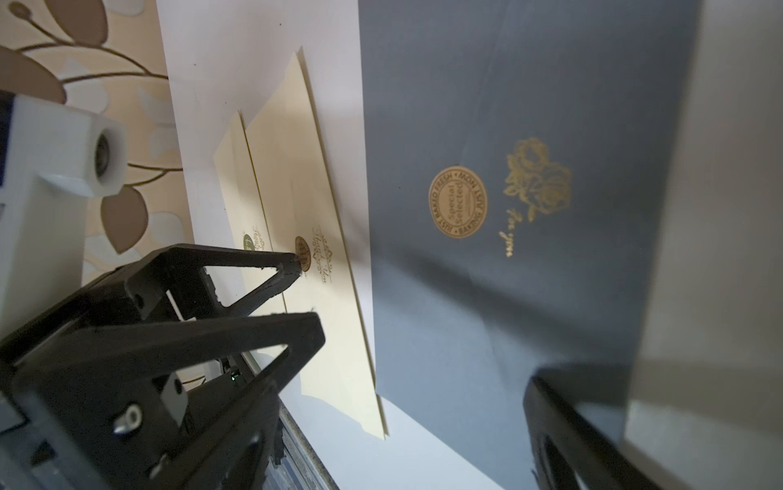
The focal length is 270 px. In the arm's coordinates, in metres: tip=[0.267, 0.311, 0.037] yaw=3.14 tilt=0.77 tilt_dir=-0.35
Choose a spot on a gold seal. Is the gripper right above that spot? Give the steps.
Gold seal: at (458, 192)
Spot straight below the gripper: (453, 350)
Gap right in the picture ≈ 0.000 m
Gap up in the picture ≈ 0.064 m
Picture right, in the arm's axes = (cos(yaw), sin(yaw)) = (cos(3.14), sin(3.14)) = (-1.000, 0.002)
Picture up, in the arm's axes = (-sin(yaw), cos(yaw)) = (-0.002, -1.000)
Move = gap right × picture right + gap up × picture up = 0.000 × (-1.000, 0.002) + 0.064 × (-0.002, -1.000) = (0.000, -0.064) m
New position = tip + move = (0.267, 0.311) + (0.000, -0.064) = (0.267, 0.247) m
Distance to move = √(0.000² + (-0.064)²) = 0.064 m
Lined up (within 0.02 m)? 0.064 ≥ 0.02, so no
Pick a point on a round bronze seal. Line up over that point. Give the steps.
Round bronze seal: at (303, 249)
Spot straight below the gripper: (453, 350)
Gap right in the picture ≈ -0.131 m
Gap up in the picture ≈ 0.019 m
Picture right, in the arm's axes = (cos(yaw), sin(yaw)) = (cos(3.14), sin(3.14)) = (-1.000, 0.002)
Picture up, in the arm's axes = (-sin(yaw), cos(yaw)) = (-0.002, -1.000)
Move = gap right × picture right + gap up × picture up = -0.131 × (-1.000, 0.002) + 0.019 × (-0.002, -1.000) = (0.131, -0.019) m
New position = tip + move = (0.267, 0.311) + (0.131, -0.019) = (0.398, 0.292) m
Distance to move = √(0.131² + (-0.019)²) = 0.132 m
Already lined up (within 0.02 m)? 0.132 ≥ 0.02, so no
